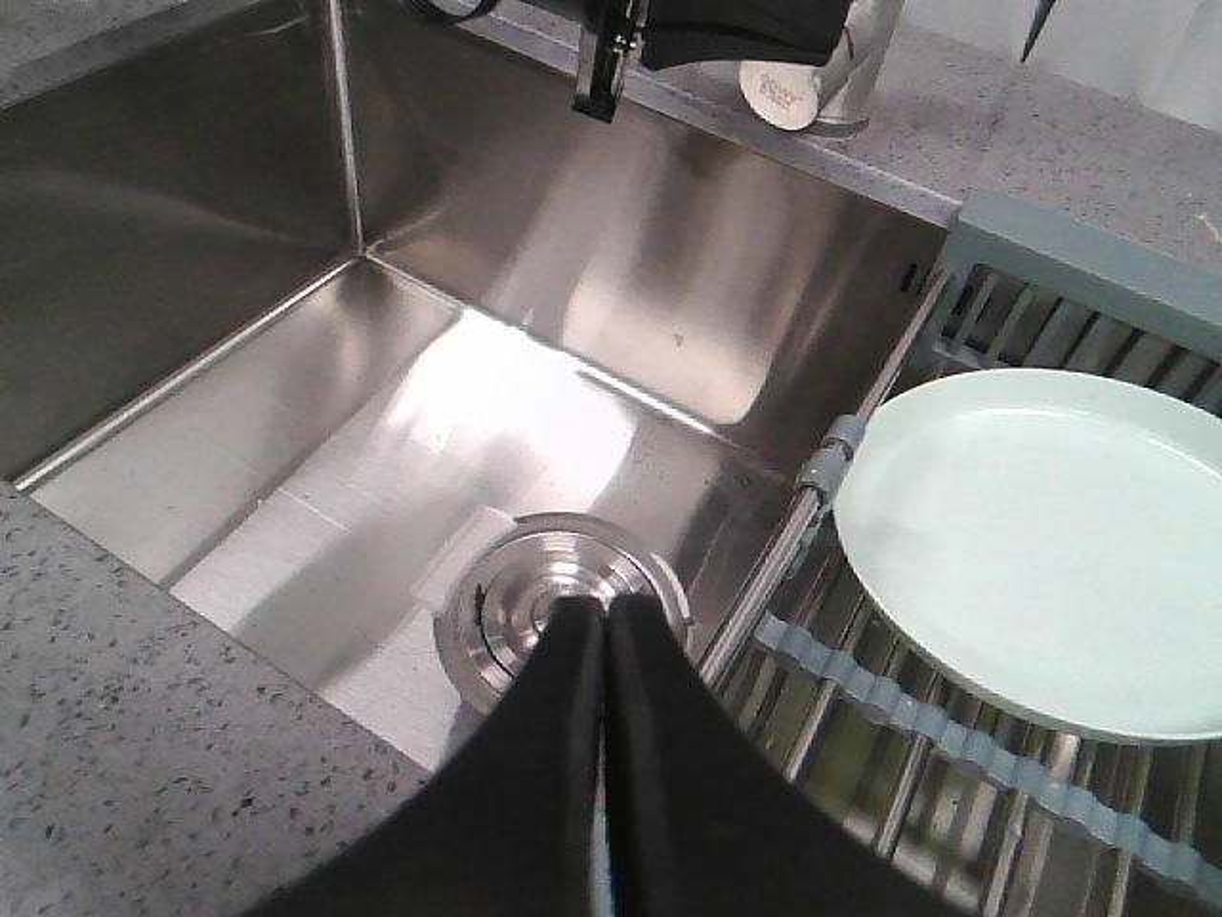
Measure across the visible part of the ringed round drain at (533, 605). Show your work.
Actual span ≈ 13.0 cm
Opposite edges: (436, 637), (663, 563)
Span in pixels = √((663 − 436)² + (637 − 563)²) = 239 px
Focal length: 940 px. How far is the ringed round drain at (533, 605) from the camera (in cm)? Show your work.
Distance from the camera = focal length × actual span ÷ span in pixels = 940 × 13.0 ÷ 239 = 51.1 cm
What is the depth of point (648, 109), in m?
0.490
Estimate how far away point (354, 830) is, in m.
0.206
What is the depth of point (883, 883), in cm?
6.2
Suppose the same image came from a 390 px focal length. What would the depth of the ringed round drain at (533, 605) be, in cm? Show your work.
Distance from the camera = focal length × actual span ÷ span in pixels = 390 × 13.0 ÷ 239 = 21.2 cm
